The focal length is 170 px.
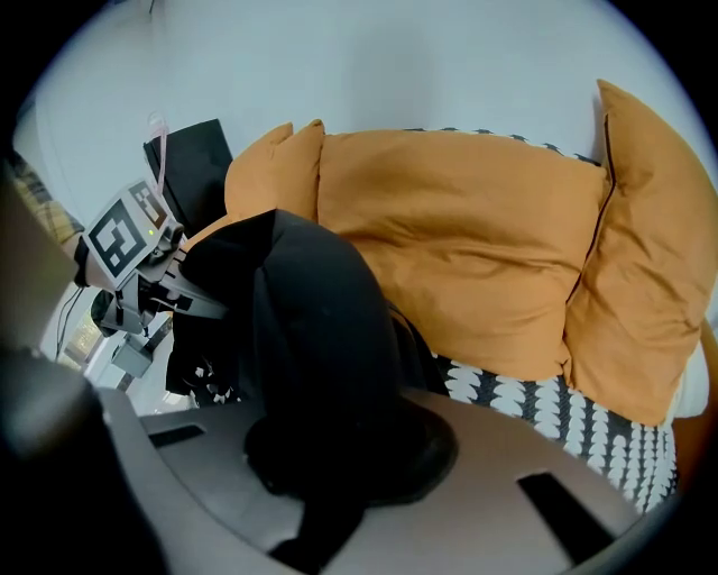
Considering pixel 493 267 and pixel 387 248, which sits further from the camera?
pixel 387 248

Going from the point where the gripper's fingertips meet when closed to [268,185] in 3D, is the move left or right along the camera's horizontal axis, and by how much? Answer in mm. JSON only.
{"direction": "left", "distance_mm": 247}

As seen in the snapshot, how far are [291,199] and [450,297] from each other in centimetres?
40.5

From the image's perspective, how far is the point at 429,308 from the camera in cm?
19.3

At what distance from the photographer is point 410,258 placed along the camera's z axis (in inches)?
9.10

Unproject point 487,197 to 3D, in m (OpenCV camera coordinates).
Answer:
(0.150, -0.109, 0.156)

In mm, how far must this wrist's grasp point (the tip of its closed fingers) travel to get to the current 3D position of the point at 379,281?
147

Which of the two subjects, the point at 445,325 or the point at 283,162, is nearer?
the point at 445,325

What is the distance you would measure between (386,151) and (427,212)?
0.12 metres

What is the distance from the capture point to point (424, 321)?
0.642 ft

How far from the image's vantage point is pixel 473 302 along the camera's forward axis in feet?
0.57

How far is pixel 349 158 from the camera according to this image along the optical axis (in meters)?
0.24

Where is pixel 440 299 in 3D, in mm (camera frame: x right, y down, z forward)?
(96, 11, 189)

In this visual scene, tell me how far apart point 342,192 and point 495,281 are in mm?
266

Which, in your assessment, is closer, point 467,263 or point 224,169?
point 467,263

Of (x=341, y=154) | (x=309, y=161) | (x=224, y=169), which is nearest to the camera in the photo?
(x=341, y=154)

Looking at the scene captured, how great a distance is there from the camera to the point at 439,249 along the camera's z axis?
0.697 feet

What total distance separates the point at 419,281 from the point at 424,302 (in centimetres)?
2.9

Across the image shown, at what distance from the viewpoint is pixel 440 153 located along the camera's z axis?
17.2 centimetres

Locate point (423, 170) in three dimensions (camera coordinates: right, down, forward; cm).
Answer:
(8.3, -15.6, 18.6)

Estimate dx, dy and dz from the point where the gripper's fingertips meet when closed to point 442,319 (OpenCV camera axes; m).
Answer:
(0.104, -0.019, 0.078)

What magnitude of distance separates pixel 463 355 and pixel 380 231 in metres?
0.20

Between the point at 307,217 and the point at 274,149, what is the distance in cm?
23.2

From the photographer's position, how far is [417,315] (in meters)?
0.20

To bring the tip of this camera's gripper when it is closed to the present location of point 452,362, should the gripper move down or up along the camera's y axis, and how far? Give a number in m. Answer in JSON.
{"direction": "down", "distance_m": 0.036}

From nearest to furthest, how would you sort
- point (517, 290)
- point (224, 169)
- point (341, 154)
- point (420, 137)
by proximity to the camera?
point (517, 290)
point (420, 137)
point (341, 154)
point (224, 169)

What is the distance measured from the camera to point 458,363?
0.18 m
